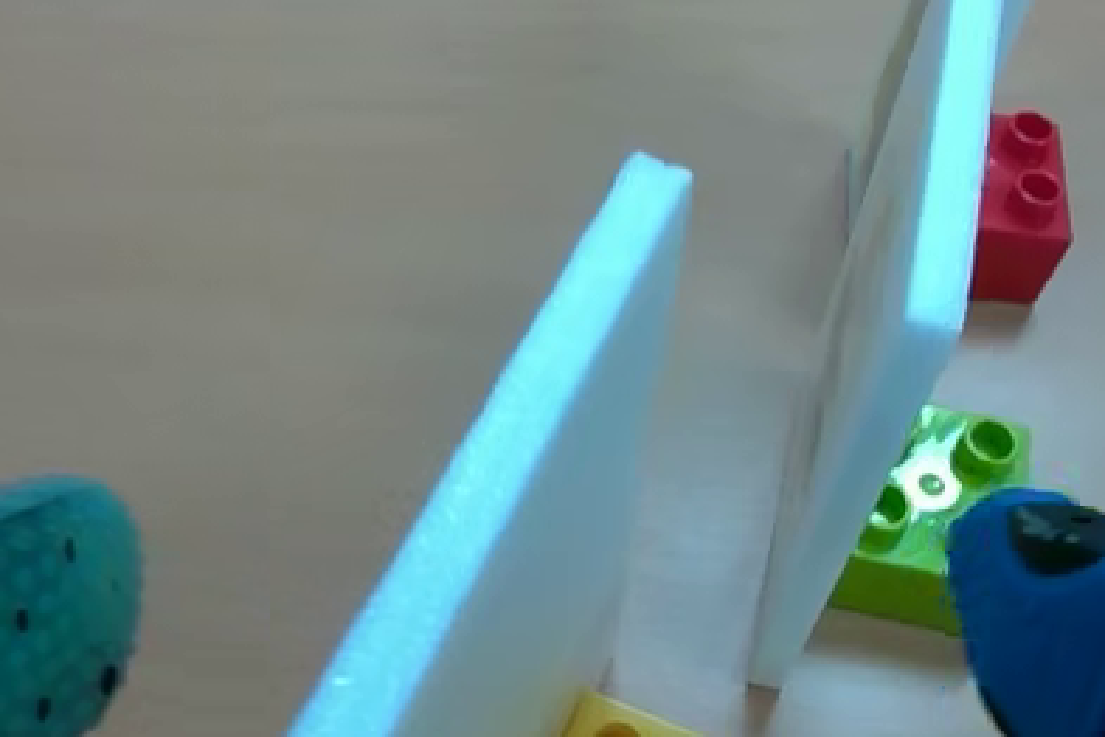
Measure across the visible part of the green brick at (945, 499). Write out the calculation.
Real span ≈ 3.8 cm
Edges: (893, 617), (982, 417)
Apparent span = sqrt((982 - 893)^2 + (617 - 417)^2) = 219 px
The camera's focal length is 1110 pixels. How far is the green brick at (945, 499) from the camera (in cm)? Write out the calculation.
Distance from the camera = focal length * real span / apparent span = 1110 * 3.8 / 219 = 19.3 cm
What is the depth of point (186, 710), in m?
0.18
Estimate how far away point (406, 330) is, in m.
0.22
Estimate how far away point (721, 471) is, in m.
0.21
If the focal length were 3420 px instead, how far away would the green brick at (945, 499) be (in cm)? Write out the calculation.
Distance from the camera = focal length * real span / apparent span = 3420 * 3.8 / 219 = 59.3 cm
